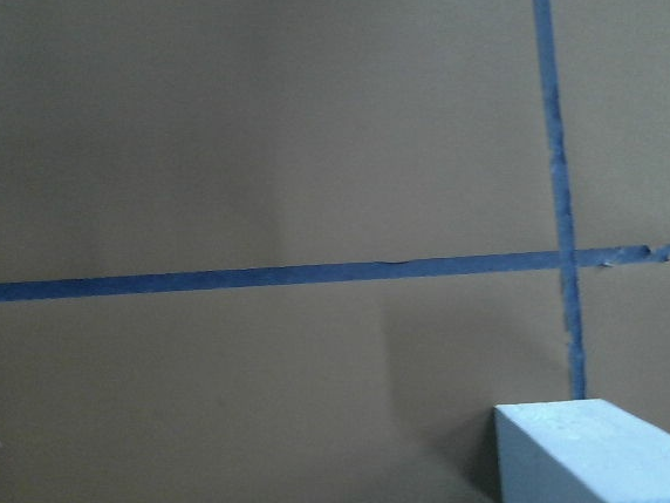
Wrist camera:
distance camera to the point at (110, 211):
0.291 m
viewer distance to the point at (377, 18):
0.299 m
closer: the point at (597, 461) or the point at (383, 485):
the point at (597, 461)
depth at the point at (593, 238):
0.304 m
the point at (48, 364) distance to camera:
0.289 m
